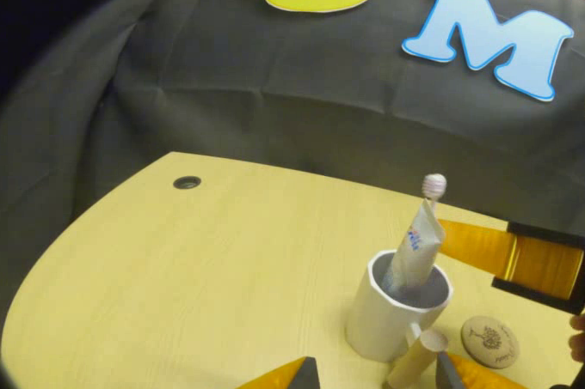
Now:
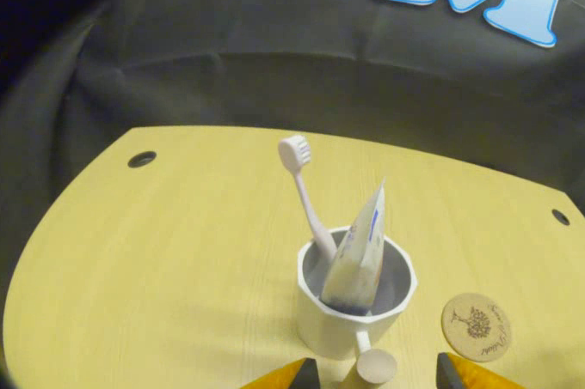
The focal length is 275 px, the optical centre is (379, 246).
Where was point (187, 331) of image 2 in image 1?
[243, 337]
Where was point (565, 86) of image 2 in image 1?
[561, 137]
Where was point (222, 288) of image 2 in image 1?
[277, 303]
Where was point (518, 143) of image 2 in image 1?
[519, 192]
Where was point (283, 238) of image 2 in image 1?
[328, 265]
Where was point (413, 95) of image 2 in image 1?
[431, 149]
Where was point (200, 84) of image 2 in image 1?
[241, 120]
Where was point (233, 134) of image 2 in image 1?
[270, 172]
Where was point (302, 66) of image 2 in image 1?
[338, 116]
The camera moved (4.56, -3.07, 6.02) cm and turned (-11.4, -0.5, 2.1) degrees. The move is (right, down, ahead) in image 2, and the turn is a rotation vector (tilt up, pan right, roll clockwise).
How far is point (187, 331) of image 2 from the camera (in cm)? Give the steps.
Same point in image 1: (243, 337)
Lens distortion: too large to triangulate
Estimated depth: about 19.9 cm
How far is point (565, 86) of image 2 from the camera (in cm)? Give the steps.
Same point in image 1: (561, 137)
Lens distortion: too large to triangulate
Estimated depth: about 41.1 cm
